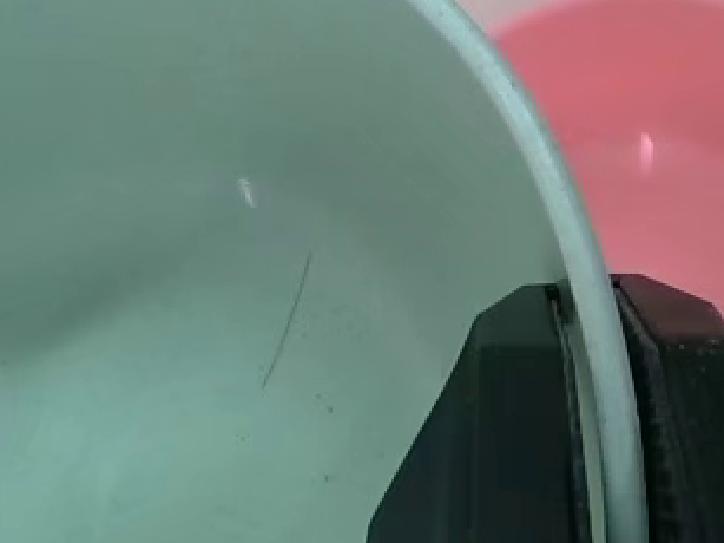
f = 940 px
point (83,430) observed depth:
15 cm
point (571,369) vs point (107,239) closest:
Point (571,369)
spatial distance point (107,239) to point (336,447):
5 cm
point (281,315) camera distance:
13 cm
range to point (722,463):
6 cm
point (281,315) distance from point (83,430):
4 cm
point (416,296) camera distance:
12 cm
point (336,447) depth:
13 cm
